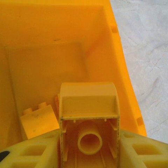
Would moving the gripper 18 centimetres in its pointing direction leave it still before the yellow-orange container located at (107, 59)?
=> no
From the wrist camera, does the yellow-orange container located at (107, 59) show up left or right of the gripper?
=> I'd say right.
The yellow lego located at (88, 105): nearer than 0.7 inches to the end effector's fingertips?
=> no
